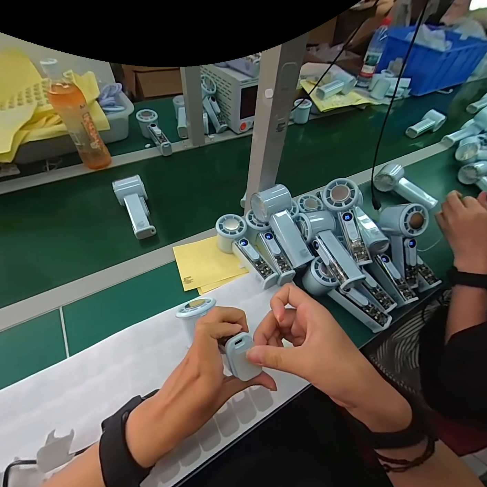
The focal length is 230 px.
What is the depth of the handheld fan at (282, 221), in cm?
42.7
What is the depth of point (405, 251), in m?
0.415
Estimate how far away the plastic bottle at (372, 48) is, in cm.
97.9
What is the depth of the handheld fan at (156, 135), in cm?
66.6
